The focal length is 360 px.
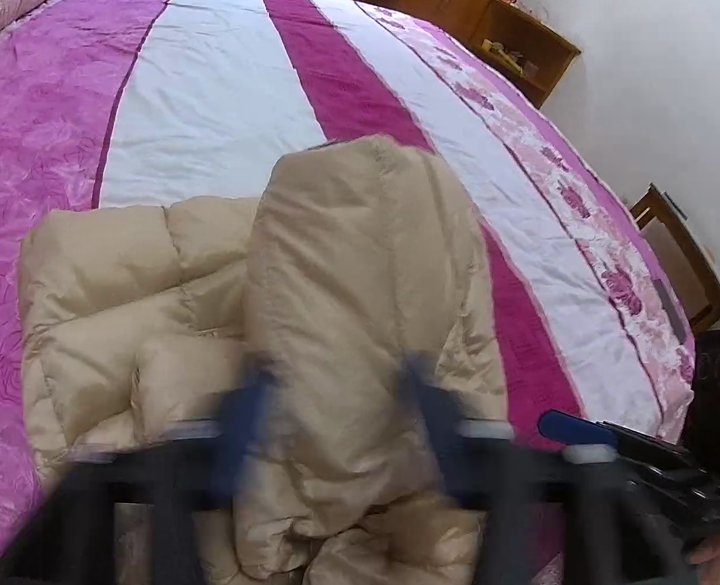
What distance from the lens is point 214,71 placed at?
0.452m

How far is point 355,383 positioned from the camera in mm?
115

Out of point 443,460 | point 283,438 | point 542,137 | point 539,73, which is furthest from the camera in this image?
point 539,73

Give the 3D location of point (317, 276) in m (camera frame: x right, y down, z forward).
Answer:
(-0.014, -0.005, 0.117)

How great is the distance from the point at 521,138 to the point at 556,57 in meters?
1.578

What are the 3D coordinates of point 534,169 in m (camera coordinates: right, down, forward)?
(0.355, -0.242, 0.636)

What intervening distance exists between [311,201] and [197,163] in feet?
0.974

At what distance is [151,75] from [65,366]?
506 millimetres

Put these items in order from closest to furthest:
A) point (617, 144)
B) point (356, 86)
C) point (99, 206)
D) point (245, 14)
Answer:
point (99, 206), point (356, 86), point (245, 14), point (617, 144)

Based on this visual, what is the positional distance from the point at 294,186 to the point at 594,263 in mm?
593

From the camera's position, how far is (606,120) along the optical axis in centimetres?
143.9

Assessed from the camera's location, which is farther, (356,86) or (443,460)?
(356,86)

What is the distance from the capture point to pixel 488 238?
17.68 inches

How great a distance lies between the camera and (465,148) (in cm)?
56.4

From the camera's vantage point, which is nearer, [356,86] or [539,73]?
[356,86]

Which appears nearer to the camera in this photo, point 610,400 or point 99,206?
point 99,206

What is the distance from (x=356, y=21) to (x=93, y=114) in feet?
2.992

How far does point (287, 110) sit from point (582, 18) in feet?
7.084

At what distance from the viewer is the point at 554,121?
175.0 centimetres

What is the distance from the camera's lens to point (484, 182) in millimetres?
522

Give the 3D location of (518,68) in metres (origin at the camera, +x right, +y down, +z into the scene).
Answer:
(0.964, -1.304, 1.691)

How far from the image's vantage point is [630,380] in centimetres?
40.5

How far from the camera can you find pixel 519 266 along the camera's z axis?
438 mm
